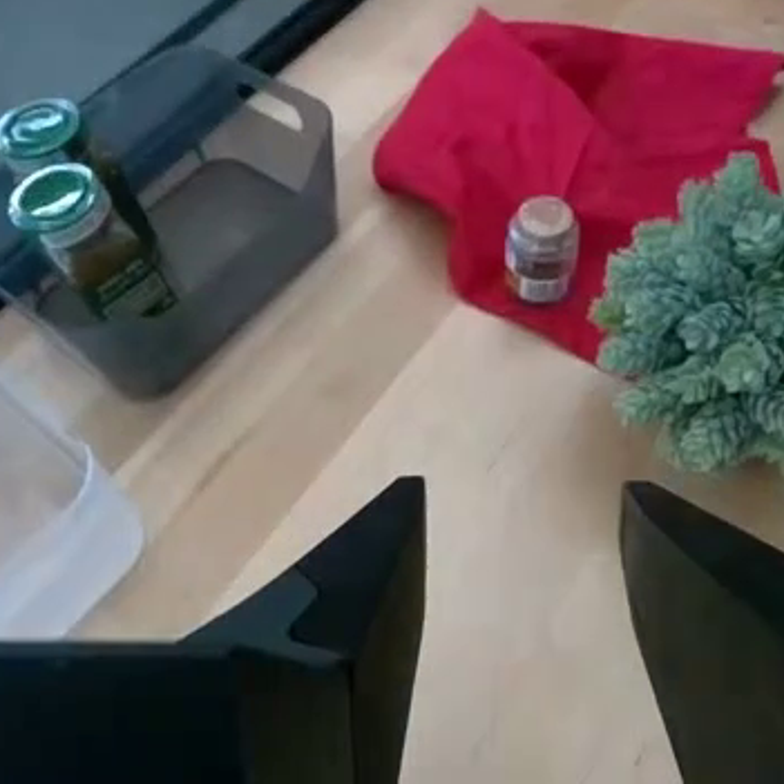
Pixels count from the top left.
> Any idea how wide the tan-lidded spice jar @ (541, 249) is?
A gripper closing on the tan-lidded spice jar @ (541, 249) needs an opening of about 42 millimeters.
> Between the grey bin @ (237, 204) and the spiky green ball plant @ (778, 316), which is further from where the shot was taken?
Of the spiky green ball plant @ (778, 316) and the grey bin @ (237, 204), the camera is farther from the grey bin.
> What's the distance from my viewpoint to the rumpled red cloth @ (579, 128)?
From the viewpoint of this photo, the rumpled red cloth @ (579, 128) is 454 millimeters away.
